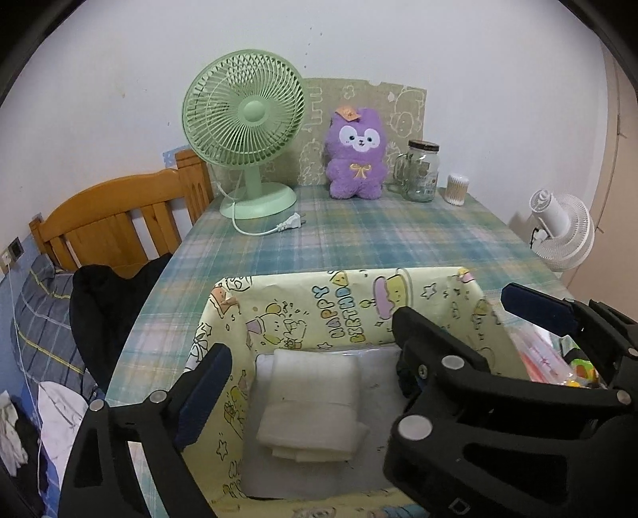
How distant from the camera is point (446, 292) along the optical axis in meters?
0.181

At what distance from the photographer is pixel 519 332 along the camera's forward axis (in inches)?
9.08

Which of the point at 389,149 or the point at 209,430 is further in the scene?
the point at 389,149

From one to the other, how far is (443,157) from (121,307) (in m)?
1.012

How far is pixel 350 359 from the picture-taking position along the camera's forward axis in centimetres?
19.1

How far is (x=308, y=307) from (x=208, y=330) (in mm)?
74

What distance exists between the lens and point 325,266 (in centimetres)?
33.7

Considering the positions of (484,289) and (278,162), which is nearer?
(484,289)

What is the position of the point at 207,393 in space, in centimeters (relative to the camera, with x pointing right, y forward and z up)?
(-4.6, 8.5, -4.7)

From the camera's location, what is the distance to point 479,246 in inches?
14.89

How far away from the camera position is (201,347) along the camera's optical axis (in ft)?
0.414

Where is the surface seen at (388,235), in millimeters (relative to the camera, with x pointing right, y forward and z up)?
(113, 402, 74)

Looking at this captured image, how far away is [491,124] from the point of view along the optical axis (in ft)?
1.568

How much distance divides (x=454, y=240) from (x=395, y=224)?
11.4 cm

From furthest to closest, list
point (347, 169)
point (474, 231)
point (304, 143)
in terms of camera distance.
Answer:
point (304, 143) → point (347, 169) → point (474, 231)

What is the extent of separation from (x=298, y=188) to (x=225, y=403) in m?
0.540

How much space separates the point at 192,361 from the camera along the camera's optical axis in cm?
11.5

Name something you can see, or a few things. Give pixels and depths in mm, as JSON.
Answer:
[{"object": "wooden bed", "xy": [120, 215], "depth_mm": 542}, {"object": "loose plug", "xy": [291, 223], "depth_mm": 414}, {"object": "yellow birthday-print box", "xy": [447, 297], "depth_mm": 184}, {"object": "purple plush toy", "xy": [356, 154], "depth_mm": 467}, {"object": "folded white cloth", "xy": [311, 403], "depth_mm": 159}, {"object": "green desk fan", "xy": [244, 120], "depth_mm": 304}]
